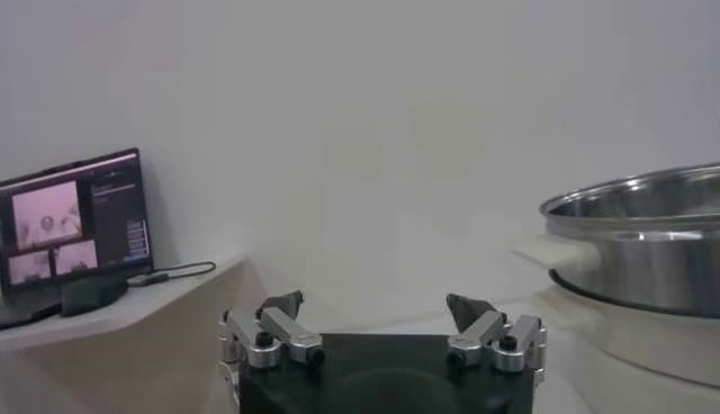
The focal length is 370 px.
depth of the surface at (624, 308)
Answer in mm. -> About 294 millimeters
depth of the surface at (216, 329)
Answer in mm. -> About 806 millimeters
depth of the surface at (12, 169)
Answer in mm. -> About 857 millimeters
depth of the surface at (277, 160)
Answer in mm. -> About 769 millimeters
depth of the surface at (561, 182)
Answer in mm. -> About 697 millimeters
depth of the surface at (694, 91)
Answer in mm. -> About 636 millimeters
